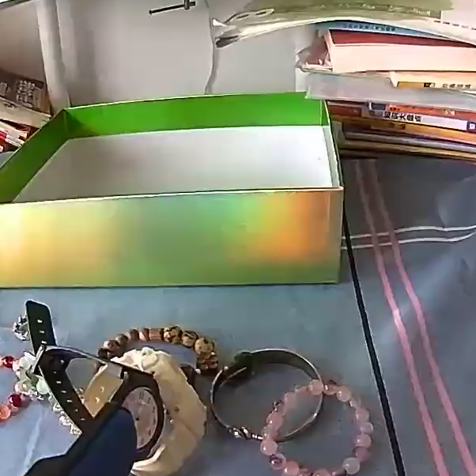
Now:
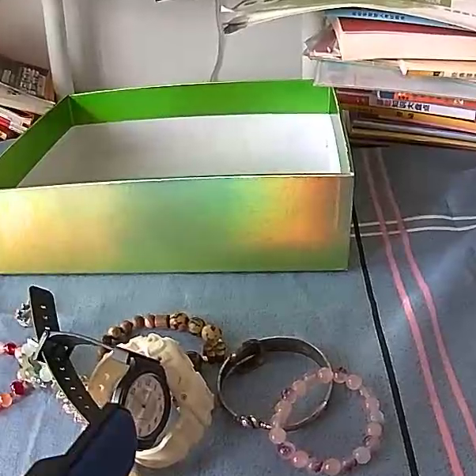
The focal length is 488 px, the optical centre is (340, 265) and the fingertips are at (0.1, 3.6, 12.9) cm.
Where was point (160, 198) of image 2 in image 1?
[153, 212]
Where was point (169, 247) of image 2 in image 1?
[162, 261]
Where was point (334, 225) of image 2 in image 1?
[324, 239]
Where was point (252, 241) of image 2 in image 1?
[244, 255]
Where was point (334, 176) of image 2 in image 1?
[324, 190]
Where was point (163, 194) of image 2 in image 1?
[156, 209]
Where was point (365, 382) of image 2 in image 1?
[355, 393]
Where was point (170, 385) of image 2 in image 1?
[163, 398]
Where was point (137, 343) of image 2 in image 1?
[132, 357]
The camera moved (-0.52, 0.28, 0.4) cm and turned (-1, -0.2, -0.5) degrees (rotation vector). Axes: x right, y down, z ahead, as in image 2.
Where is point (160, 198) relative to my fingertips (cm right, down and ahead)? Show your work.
In image 1: (153, 212)
Lens distortion: too large to triangulate
Depth by eye ≈ 28.2 cm
Right of the camera ≈ -11.1 cm
Down from the camera ≈ -4.1 cm
From the fingertips = (right, down, depth) - fingertips = (-11.1, -4.1, 28.2) - (0.1, 3.6, 12.9) = (-11.2, -7.7, 15.3) cm
Would closing now pinch that exact spot? no
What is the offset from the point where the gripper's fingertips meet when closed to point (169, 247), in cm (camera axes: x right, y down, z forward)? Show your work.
In image 1: (162, 261)
Lens distortion: small
Without the rotation = (162, 261) rotated by (1, 0.2, 0.5) degrees = (164, 251)
Disparity in x = 164 - 169 = -5 px, too small to triangulate
Depth by eye ≈ 30.6 cm
Right of the camera ≈ -11.2 cm
Down from the camera ≈ -1.2 cm
From the fingertips = (right, down, depth) - fingertips = (-11.2, -1.2, 30.6) - (0.1, 3.6, 12.9) = (-11.3, -4.8, 17.7) cm
Would closing now pinch that exact spot? no
